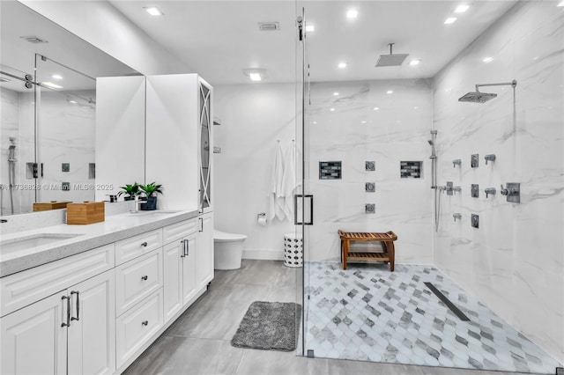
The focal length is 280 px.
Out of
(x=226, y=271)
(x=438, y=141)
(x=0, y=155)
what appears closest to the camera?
(x=0, y=155)

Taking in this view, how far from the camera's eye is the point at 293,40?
2.89 meters

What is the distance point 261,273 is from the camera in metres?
3.54

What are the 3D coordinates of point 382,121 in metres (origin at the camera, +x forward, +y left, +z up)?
(2.53, -0.90, 0.59)

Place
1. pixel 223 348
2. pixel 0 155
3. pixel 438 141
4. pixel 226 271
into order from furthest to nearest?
1. pixel 226 271
2. pixel 438 141
3. pixel 223 348
4. pixel 0 155

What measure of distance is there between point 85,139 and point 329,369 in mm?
2347

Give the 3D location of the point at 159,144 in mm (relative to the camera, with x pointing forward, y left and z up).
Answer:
(2701, 1166, 408)

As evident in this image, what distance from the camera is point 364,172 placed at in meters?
2.58

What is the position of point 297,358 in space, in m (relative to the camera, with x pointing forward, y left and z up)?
(1.85, -0.10, -1.12)

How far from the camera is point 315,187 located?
2.68 m

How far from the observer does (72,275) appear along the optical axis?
1274 mm

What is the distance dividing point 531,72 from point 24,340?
3050 mm

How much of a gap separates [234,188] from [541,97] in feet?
11.3

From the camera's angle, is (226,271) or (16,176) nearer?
(16,176)

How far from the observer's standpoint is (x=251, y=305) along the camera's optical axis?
2.62 meters

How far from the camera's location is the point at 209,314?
8.05ft

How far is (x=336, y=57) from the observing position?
251cm

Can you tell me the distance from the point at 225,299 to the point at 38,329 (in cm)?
178

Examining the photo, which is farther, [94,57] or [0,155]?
[94,57]

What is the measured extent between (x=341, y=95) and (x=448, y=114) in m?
0.91

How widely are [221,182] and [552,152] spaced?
360 centimetres

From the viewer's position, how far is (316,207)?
2738 millimetres

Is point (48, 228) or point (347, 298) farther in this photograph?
point (347, 298)
